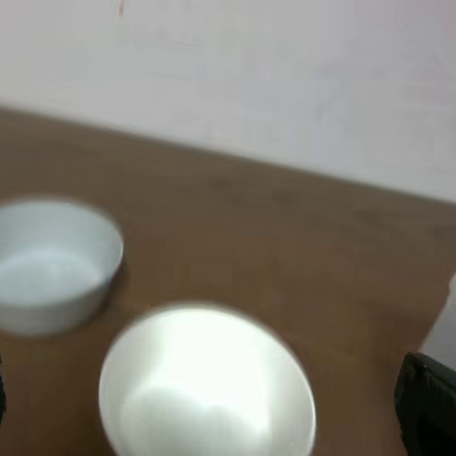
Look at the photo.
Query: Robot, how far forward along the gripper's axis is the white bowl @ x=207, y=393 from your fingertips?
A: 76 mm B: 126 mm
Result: B
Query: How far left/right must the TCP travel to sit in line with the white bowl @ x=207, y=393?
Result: Right 10 mm.
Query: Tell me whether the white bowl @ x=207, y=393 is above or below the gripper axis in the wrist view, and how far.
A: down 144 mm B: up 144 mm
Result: A
